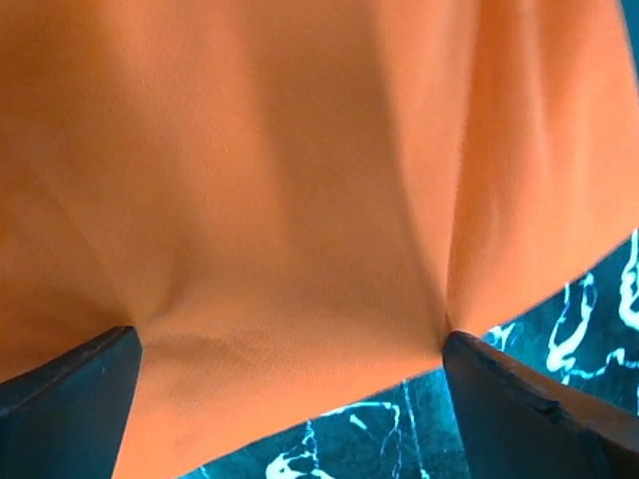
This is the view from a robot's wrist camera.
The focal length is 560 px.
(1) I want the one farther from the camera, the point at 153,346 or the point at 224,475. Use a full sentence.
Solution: Checking the point at 153,346 against the point at 224,475, the farther from the camera turns out to be the point at 224,475.
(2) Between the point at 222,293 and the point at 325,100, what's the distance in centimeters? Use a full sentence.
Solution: The distance separating the point at 222,293 and the point at 325,100 is roughly 5.3 cm.
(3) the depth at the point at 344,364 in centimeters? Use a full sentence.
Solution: Looking through the camera, the point at 344,364 is about 15.9 cm away.
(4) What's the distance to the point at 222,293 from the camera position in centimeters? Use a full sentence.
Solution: Seen from the camera, the point at 222,293 lies at a depth of 14.0 cm.
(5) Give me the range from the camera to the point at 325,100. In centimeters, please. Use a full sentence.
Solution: The point at 325,100 has a depth from the camera of 12.5 cm.
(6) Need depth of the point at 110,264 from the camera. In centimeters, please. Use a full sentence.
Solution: By my estimate, the point at 110,264 is 13.1 cm from the camera.
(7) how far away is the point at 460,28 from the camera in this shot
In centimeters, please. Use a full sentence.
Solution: The camera sees the point at 460,28 at a depth of 13.2 cm.
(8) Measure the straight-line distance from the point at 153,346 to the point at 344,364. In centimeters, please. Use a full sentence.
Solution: The 3D distance between the point at 153,346 and the point at 344,364 comes to 5.3 cm.
